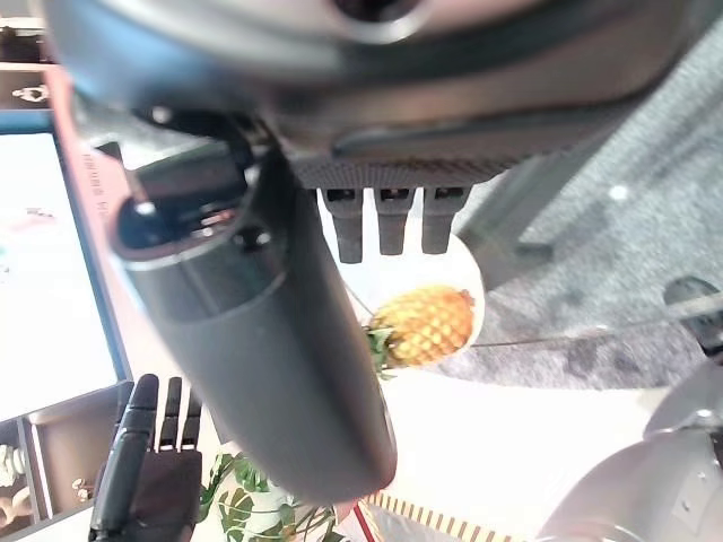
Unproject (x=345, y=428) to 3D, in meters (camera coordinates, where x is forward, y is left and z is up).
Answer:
(0.098, 0.004, -0.042)

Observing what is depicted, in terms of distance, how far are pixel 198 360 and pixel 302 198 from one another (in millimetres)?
45

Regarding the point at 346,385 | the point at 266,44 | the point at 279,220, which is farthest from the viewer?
the point at 346,385

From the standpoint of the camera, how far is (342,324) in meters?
0.090

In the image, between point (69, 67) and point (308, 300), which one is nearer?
point (69, 67)

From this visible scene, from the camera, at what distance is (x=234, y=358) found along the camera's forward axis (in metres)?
0.080

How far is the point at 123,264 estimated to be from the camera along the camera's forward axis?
65 mm

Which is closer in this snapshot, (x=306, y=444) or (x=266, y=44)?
(x=266, y=44)

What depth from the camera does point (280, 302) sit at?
75 millimetres

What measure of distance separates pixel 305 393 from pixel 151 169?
62 millimetres

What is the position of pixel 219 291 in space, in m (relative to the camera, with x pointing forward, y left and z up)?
(0.069, 0.028, -0.002)

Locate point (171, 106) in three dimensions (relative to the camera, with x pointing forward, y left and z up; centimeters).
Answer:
(5.6, 3.1, 2.9)

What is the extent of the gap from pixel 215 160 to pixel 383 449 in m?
0.099

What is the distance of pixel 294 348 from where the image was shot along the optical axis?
0.270 feet

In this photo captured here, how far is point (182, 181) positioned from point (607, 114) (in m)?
0.076

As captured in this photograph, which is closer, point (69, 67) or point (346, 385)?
point (69, 67)

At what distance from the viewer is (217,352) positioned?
7.9cm

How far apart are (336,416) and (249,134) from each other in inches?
2.92

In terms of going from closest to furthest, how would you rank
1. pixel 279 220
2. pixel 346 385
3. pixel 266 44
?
pixel 266 44 → pixel 279 220 → pixel 346 385

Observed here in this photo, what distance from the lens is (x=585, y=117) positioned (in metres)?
0.058

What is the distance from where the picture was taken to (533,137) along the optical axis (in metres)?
0.062

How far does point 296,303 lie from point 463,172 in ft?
0.157

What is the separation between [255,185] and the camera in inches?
2.52
